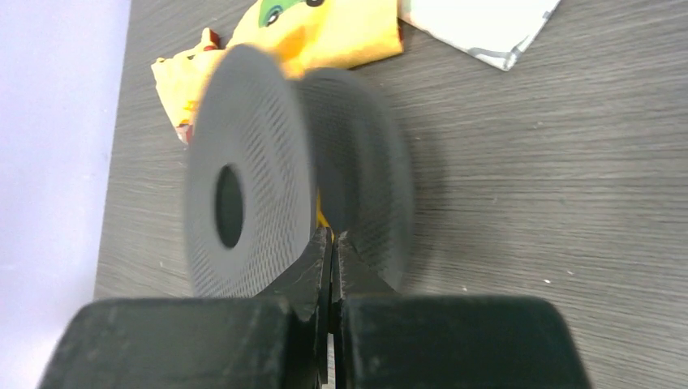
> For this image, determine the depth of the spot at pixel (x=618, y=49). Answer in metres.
Roughly 0.176 m from the viewpoint.
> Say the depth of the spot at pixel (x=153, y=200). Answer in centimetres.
Approximately 47.5 cm.
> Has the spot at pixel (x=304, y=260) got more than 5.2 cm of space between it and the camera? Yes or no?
Yes.
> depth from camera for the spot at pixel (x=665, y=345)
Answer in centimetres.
15.5 cm, roughly.
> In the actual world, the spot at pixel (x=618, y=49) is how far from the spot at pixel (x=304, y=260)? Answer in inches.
They're about 7.5 in apart.
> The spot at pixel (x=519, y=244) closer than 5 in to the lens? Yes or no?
No.
